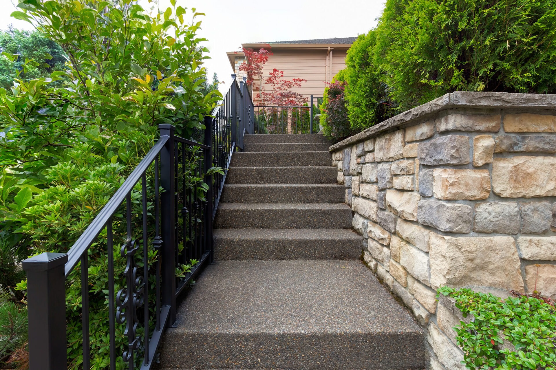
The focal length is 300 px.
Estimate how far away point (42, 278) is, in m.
0.808
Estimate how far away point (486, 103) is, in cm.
131.2
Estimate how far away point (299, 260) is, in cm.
235.4
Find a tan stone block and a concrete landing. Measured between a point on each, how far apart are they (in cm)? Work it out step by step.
Tan stone block: pixel (475, 262), depth ≈ 136.5 cm
Concrete landing: pixel (292, 318), depth ≈ 159.2 cm
Offset in the image plane ≈ 89.6 cm
Depth offset = 159.2 - 136.5 = 22.7 cm
Straight-line distance = √(offset in the image plane² + depth offset²) = √(89.6² + 22.7²) = 92.4 cm
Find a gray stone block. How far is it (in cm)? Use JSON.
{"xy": [445, 216], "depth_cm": 137.2}
